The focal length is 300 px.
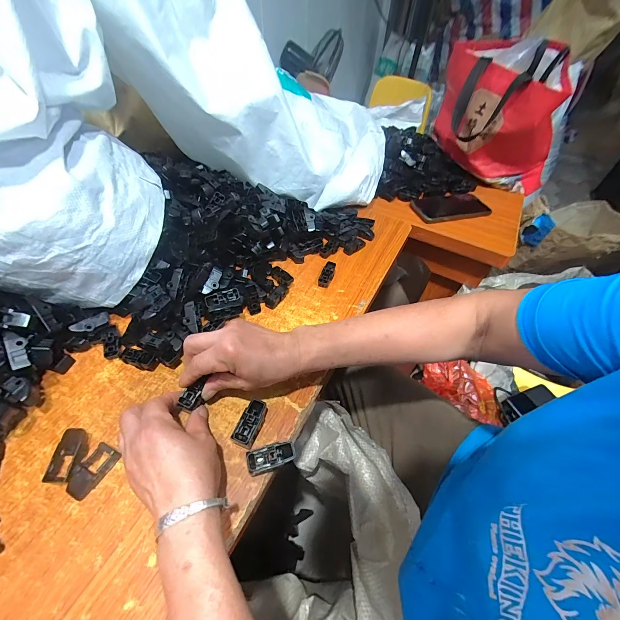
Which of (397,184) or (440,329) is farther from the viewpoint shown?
(397,184)

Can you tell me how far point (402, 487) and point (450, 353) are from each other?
0.632 ft

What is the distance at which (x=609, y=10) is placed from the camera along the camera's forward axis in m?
1.598

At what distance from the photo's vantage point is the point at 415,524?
1.194 ft

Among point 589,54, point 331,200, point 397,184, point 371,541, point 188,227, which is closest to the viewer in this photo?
point 371,541

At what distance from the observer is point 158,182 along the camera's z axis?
1.431 feet

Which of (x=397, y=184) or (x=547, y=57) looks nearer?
(x=397, y=184)

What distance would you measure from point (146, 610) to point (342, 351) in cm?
27.9

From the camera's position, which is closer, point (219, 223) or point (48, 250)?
point (48, 250)

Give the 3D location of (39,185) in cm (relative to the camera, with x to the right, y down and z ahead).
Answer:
(-27.4, -12.6, 30.2)

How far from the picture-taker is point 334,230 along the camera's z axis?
557 millimetres

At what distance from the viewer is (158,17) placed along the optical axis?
1.274 feet

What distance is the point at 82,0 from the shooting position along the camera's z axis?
1.150 ft

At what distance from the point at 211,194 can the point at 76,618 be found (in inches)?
19.79

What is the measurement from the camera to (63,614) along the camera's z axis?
0.244m

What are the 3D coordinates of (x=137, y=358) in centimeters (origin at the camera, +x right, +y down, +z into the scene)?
(-21.6, 6.1, 37.4)

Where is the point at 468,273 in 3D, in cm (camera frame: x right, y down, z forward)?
(35.4, -8.1, 66.5)

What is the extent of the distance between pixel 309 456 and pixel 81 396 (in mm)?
320

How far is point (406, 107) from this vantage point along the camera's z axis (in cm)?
103.0

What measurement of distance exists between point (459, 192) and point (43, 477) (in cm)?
87.5

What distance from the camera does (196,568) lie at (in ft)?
0.705

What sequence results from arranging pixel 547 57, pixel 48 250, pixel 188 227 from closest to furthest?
pixel 48 250 → pixel 188 227 → pixel 547 57

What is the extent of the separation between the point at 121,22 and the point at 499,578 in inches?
26.85
